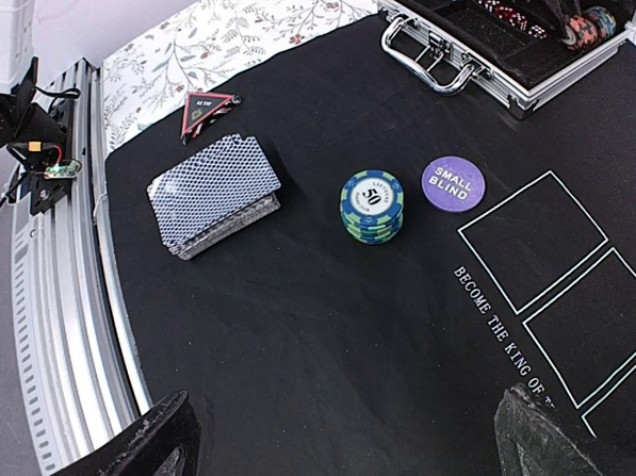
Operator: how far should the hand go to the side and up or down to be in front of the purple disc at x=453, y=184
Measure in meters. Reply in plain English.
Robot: Move 0.079m right and 0.007m up.
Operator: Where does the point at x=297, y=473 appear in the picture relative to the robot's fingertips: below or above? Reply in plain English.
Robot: The point at x=297, y=473 appears below the robot's fingertips in the picture.
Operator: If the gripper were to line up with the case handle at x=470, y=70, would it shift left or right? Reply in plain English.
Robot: Going by the photo, right.
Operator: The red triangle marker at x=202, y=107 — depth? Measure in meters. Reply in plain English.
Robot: 0.322m from the camera.
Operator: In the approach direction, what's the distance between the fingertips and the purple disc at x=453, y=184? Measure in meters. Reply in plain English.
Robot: Roughly 0.181m.
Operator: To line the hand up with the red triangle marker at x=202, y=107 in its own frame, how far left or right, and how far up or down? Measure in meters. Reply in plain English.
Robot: Move 0.136m left and 0.056m up.
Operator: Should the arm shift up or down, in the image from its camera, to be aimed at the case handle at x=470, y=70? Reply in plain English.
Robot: Needs to go up.
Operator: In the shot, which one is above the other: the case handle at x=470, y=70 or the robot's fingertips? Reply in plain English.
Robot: In the shot, the case handle at x=470, y=70 is above the robot's fingertips.
